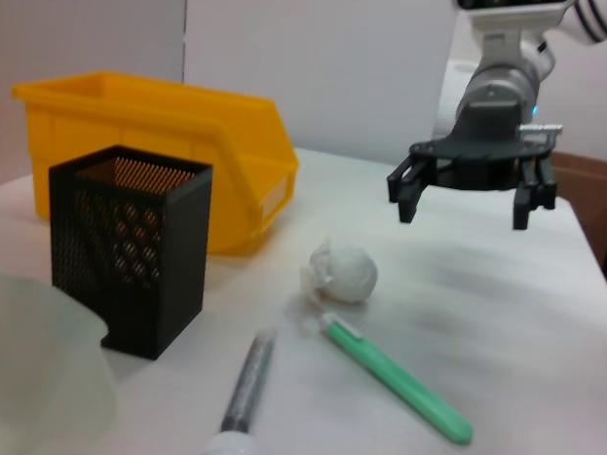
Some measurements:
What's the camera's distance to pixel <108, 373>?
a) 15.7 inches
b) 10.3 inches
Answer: b
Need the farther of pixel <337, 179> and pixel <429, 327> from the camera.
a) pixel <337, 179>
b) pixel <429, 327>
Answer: a
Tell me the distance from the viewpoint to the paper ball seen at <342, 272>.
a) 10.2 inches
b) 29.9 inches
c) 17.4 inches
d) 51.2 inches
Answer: c
